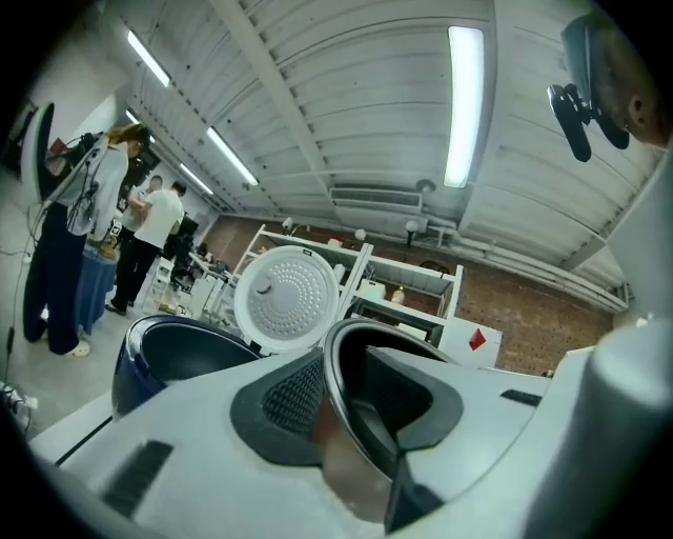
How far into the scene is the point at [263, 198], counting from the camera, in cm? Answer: 353.7 cm
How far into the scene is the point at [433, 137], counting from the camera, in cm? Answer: 111.1 cm
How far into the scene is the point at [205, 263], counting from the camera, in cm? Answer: 319.5 cm
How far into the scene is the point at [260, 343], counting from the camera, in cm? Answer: 31.3 cm
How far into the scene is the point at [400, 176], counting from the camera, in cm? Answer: 170.9 cm
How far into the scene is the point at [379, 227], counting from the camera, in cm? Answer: 230.5 cm
